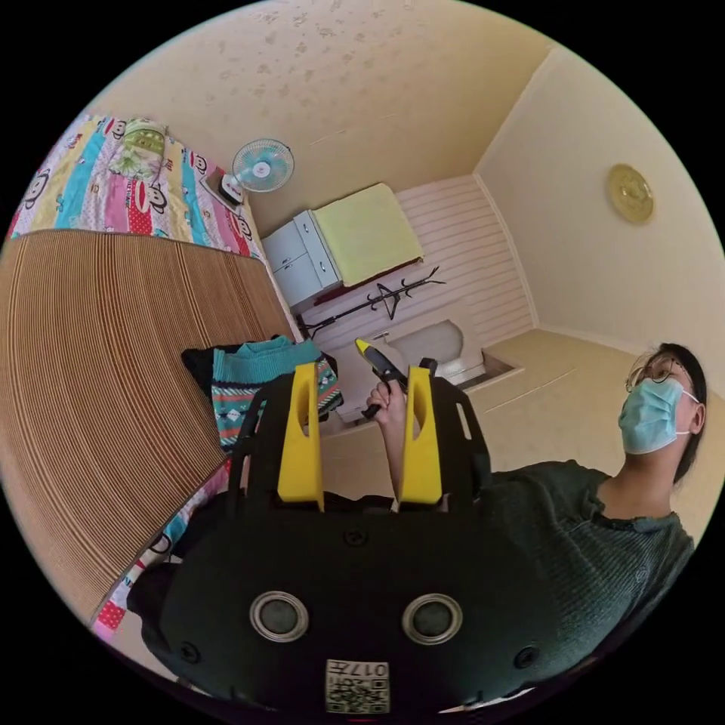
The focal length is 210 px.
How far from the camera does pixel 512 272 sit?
6.792 ft

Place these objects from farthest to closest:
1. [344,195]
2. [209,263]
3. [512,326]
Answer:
[512,326] > [344,195] > [209,263]

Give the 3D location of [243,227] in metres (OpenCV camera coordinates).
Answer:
(-0.675, -0.781, 0.896)

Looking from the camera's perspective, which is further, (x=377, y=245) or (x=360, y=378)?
(x=360, y=378)

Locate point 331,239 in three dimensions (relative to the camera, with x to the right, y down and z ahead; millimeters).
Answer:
(-335, -1265, 1827)

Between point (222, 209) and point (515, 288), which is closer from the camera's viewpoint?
point (222, 209)

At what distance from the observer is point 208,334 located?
1.836 feet

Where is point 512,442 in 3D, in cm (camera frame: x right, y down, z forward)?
(77.5, 38.7, 93.1)

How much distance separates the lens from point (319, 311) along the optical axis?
238.0 centimetres

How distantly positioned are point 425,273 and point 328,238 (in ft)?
3.661

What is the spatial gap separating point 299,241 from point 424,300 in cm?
148.2

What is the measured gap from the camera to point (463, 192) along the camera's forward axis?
5.973ft

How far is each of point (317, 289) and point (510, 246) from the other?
2.348m

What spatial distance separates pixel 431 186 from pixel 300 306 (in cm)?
203.8

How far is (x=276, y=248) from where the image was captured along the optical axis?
174.7cm

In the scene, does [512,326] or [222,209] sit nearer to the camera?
[222,209]

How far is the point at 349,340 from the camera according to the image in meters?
2.518

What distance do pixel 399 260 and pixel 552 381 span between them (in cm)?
173.1

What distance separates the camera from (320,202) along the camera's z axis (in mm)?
1620

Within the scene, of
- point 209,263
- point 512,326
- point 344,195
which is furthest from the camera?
point 512,326

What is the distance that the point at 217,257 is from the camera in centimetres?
66.7

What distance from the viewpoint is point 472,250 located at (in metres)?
2.044

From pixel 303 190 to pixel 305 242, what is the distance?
49.0 cm
